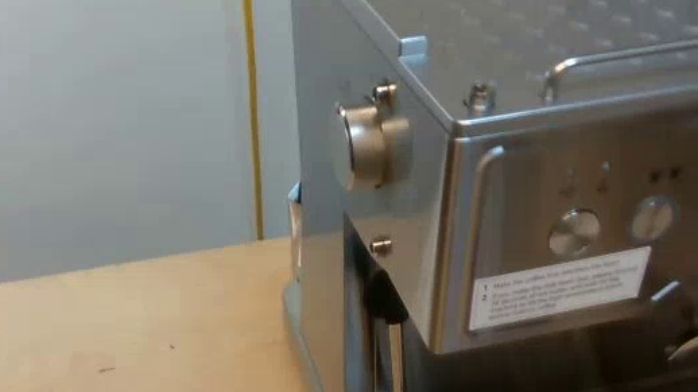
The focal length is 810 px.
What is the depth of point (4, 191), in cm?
117.0
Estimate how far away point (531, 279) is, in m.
0.30
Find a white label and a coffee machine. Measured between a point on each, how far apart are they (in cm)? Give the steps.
White label: at (553, 290), depth ≈ 30.5 cm
Coffee machine: at (492, 287), depth ≈ 29.8 cm
Gap across the image ≈ 2.4 cm
Depth gap = 30.5 − 29.8 = 0.7 cm
Total distance = √(gap across the image² + depth gap²) = √(2.4² + 0.7²) = 2.5 cm
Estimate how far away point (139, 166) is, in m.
1.20
